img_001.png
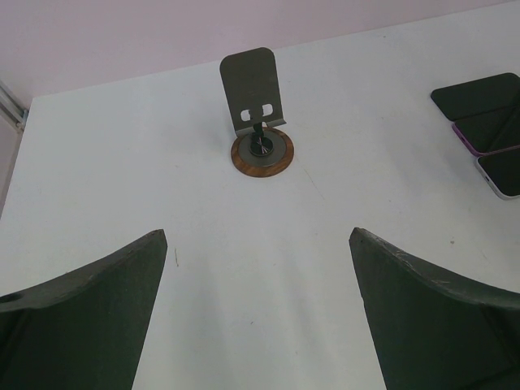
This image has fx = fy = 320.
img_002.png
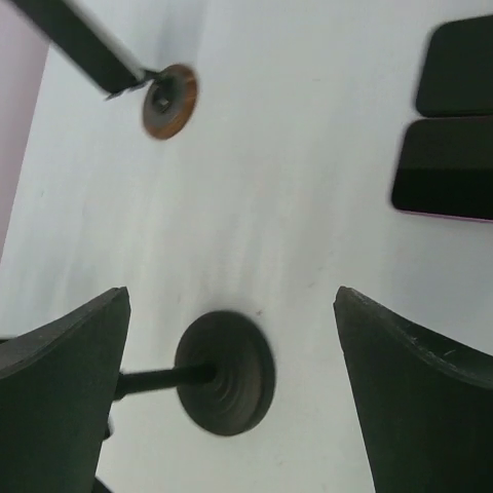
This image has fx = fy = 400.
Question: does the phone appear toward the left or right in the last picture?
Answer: right

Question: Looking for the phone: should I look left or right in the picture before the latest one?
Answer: right

